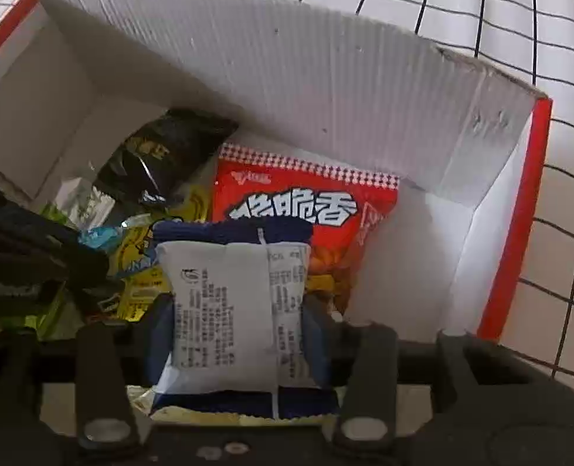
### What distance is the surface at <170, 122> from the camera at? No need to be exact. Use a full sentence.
The depth of the surface at <170, 122> is 10 inches.

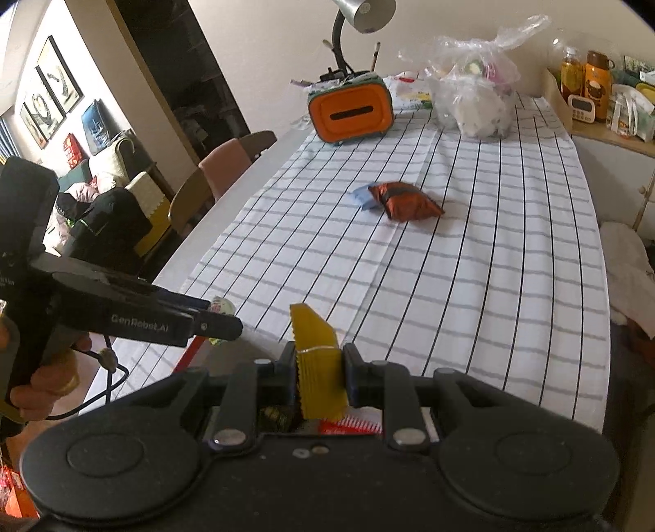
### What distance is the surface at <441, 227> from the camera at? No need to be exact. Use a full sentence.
The depth of the surface at <441, 227> is 17 inches.

